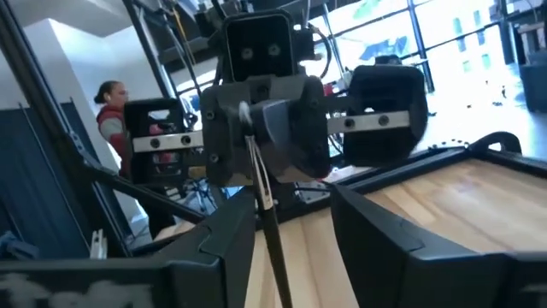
Q1. Which one is closer up, point (467, 261) or point (76, 28)?
A1. Point (467, 261)

Q2. Which of point (506, 114) and point (38, 174) is at the front, depth-wise?
A2. Point (38, 174)

Q3. Estimate the distance from the camera to point (44, 229).
A3. 2.38 meters

Q4. Estimate depth: point (347, 217).
A4. 0.09 meters

Q5. How far from the camera would you say point (38, 180) is?
A5. 2.43 meters

Q6. how far is point (347, 217) from point (506, 114) in real life
A6. 3.80 meters

